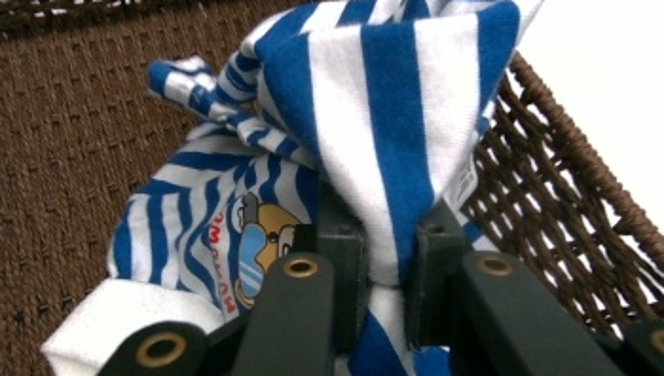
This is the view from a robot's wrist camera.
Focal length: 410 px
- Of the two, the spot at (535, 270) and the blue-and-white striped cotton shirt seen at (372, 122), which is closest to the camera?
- The blue-and-white striped cotton shirt seen at (372, 122).
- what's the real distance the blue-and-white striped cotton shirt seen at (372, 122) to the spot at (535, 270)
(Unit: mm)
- 127 mm.
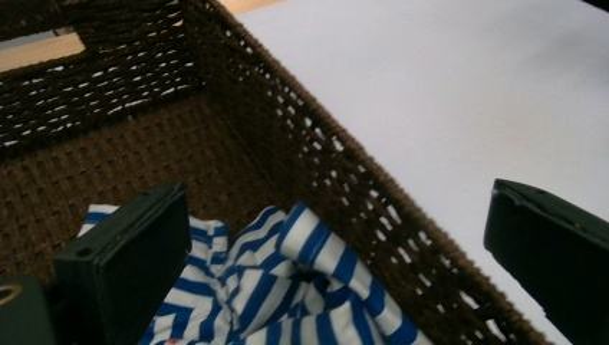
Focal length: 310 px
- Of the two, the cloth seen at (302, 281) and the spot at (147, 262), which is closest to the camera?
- The spot at (147, 262).
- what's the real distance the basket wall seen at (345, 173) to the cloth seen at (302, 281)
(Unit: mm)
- 77 mm.
